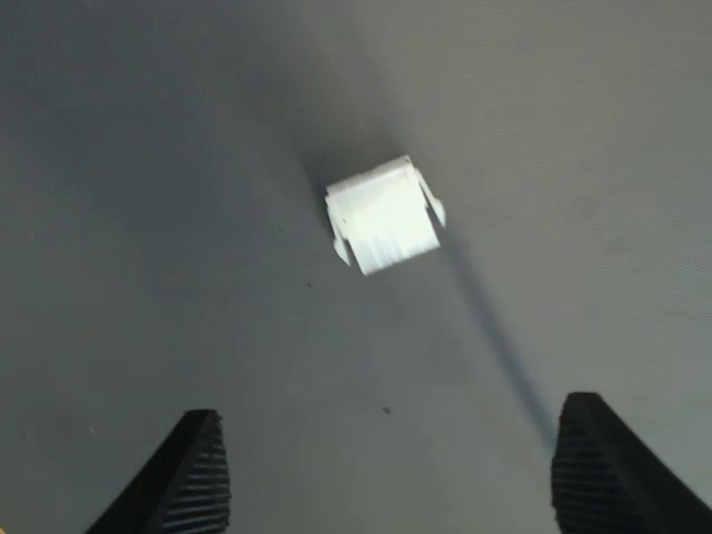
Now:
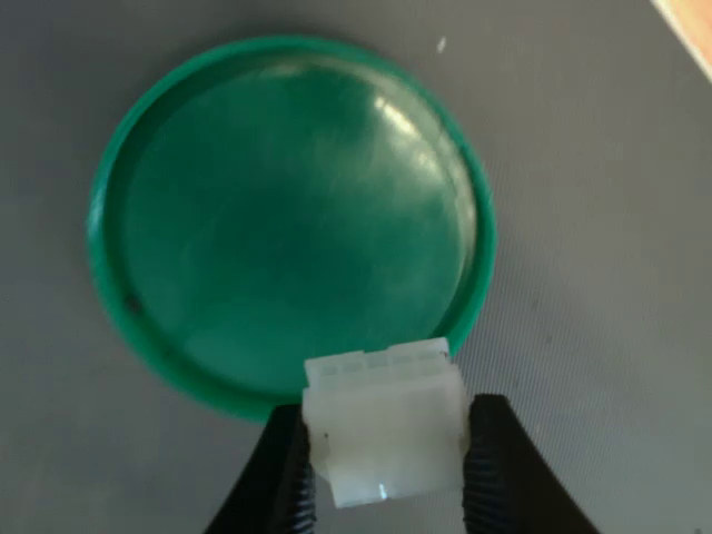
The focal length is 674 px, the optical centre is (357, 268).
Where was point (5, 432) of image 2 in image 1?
[612, 258]
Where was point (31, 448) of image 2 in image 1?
[622, 279]
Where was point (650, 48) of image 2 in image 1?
out of view
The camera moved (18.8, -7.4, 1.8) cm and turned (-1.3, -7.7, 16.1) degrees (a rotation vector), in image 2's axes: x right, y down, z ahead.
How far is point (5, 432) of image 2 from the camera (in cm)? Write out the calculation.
Same point in image 1: (612, 258)
Lens distortion: small
Corrected for the turn = (612, 258) rotated by (1.3, 7.7, -16.1) degrees = (705, 154)
Shift in x = 705 - 5 = 700 px
Pixels from centre = 705 - 357 = 348 px
Depth = (focal length × move right - pixels from centre × move ahead) / shift = (674 × 18.8 - 348 × 1.8) / 700 = (12671.2 - 626.4) / 700 = 12044.8 / 700 = 17.2 cm
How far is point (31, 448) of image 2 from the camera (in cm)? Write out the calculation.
Same point in image 1: (622, 279)
Lens distortion: small
Corrected for the turn = (622, 279) rotated by (1.3, 7.7, -16.1) degrees = (722, 172)
Shift in x = 722 - 31 = 691 px
Pixels from centre = 722 - 357 = 365 px
Depth = (focal length × move right - pixels from centre × move ahead) / shift = (674 × 18.8 - 365 × 1.8) / 691 = (12671.2 - 657) / 691 = 12014.2 / 691 = 17.4 cm
